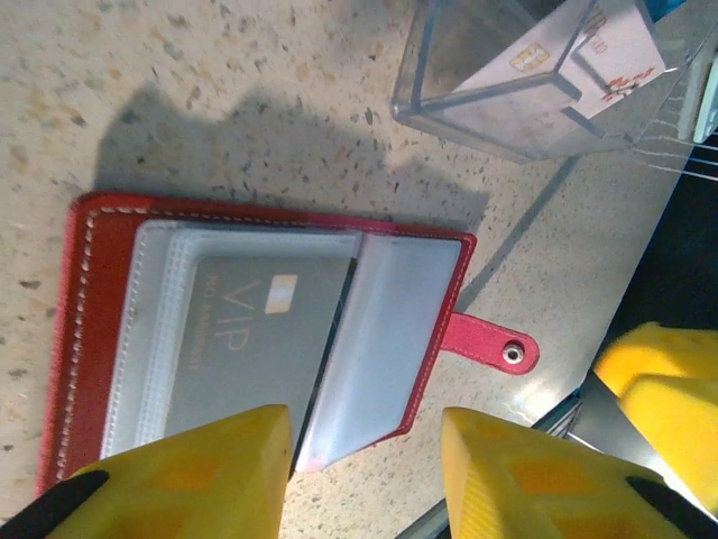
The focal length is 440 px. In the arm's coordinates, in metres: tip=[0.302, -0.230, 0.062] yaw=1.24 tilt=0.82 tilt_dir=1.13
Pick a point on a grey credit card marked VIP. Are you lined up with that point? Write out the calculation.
Grey credit card marked VIP: pixel (252, 337)
Where the gripper would land, going straight down: (255, 341)
Offset right in the image ≈ 0.000 m
Offset up in the image ≈ 0.001 m
Image right, in the arm's axes = (cos(yaw), sin(yaw)) = (cos(1.24), sin(1.24)) = (0.325, 0.946)
Image up, in the arm's axes = (-sin(yaw), cos(yaw)) = (-0.946, 0.325)
Move = offset right × image right + offset up × image up = 0.000 × (0.325, 0.946) + 0.001 × (-0.946, 0.325) = (-0.001, 0.000) m
Goal = tip + move = (0.302, -0.230) + (-0.001, 0.000) = (0.301, -0.230) m
Length of the move = √((-0.001)² + 0.000²) = 0.001 m
Lined up (within 0.02 m)? 0.001 < 0.02, so yes
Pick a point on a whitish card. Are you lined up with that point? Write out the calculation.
Whitish card: pixel (611, 51)
Where the gripper would land, going straight down: (255, 341)
Offset right in the image ≈ 0.123 m
Offset up in the image ≈ 0.063 m
Image right, in the arm's axes = (cos(yaw), sin(yaw)) = (cos(1.24), sin(1.24)) = (0.325, 0.946)
Image up, in the arm's axes = (-sin(yaw), cos(yaw)) = (-0.946, 0.325)
Move = offset right × image right + offset up × image up = 0.123 × (0.325, 0.946) + 0.063 × (-0.946, 0.325) = (-0.020, 0.137) m
Goal = tip + move = (0.302, -0.230) + (-0.020, 0.137) = (0.282, -0.093) m
Length of the move = √((-0.020)² + 0.137²) = 0.138 m
Lined up (within 0.02 m)? 0.138 ≥ 0.02, so no
